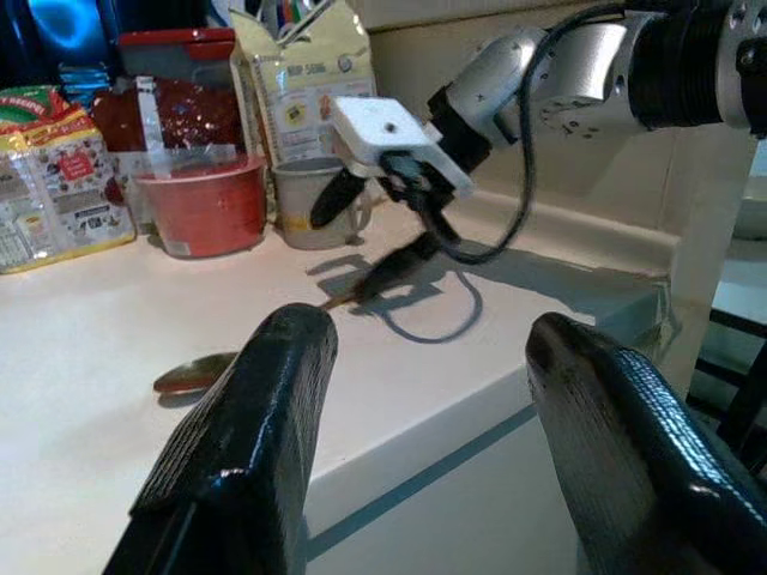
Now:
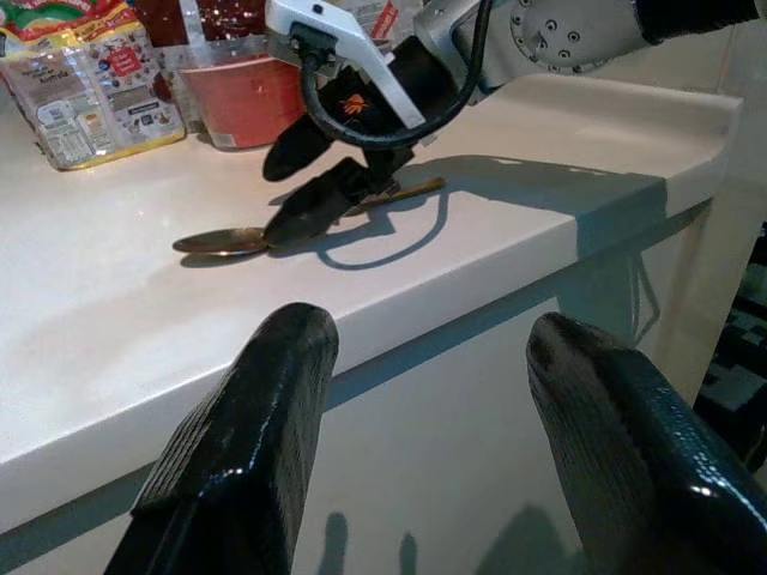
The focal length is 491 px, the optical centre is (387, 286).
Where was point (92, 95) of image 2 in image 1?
[37, 198]
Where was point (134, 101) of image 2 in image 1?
[83, 204]
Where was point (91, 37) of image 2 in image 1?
[42, 142]
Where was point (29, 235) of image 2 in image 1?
out of view
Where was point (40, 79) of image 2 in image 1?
out of view
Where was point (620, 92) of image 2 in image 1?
[569, 220]
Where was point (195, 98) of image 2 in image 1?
[149, 202]
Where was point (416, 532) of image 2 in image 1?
out of view
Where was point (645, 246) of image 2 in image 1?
hidden
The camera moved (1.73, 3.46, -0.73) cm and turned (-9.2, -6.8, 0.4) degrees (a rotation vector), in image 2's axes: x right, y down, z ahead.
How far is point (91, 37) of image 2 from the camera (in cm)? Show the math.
Same point in image 1: (42, 142)
Lens distortion: small
Without the rotation = (42, 142) rotated by (9.2, 6.8, -0.4) degrees = (104, 68)
Parallax in y = 68 - 37 = 31 px
Pixels from centre = 68 - 286 = -218 px
Depth = (focal length * move down - pixels from centre * move ahead) / parallax = (491 * 3.46 - (-218) * (-0.73)) / 31 = (1698.86 - 159.14) / 31 = 1539.72 / 31 = 49.7 cm
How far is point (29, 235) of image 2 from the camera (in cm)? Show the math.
Same point in image 1: out of view, so can't triangulate
Depth by eye ≈ 38.5 cm
